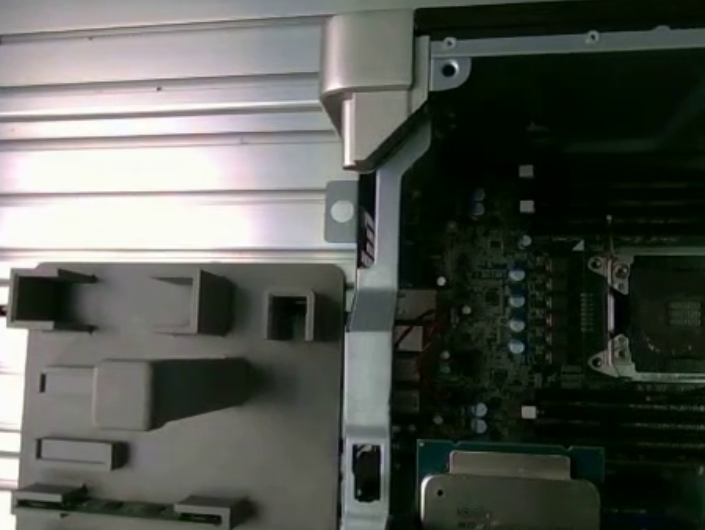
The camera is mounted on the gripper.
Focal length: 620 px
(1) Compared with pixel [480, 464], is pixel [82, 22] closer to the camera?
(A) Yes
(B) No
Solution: (B) No
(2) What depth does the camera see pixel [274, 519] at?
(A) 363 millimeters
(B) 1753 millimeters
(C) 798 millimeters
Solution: (A) 363 millimeters
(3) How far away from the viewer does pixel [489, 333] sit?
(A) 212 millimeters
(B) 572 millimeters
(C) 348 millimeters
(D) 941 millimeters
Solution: (C) 348 millimeters
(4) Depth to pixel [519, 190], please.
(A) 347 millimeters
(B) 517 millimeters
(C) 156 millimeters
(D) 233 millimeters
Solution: (A) 347 millimeters
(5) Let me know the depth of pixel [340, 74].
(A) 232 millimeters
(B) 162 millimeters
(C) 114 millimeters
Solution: (A) 232 millimeters
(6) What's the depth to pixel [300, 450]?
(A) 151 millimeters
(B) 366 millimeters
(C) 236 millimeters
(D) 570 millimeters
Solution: (B) 366 millimeters
